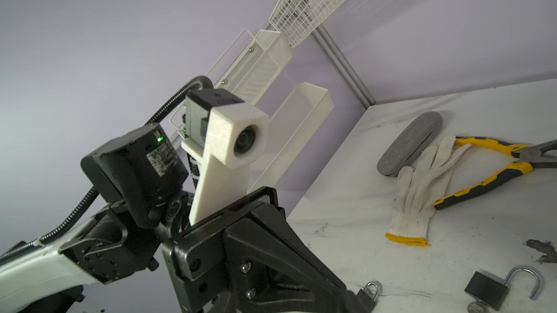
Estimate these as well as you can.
If someone blew on the key at column 475, row 309 from the side facing the middle of the photo, which way would it drift in the image, left or right?

right

If I flick the open padlock at column 489, row 291 sideways toward whichever left-or-right border of the image is farthest, does it go right or left?

left

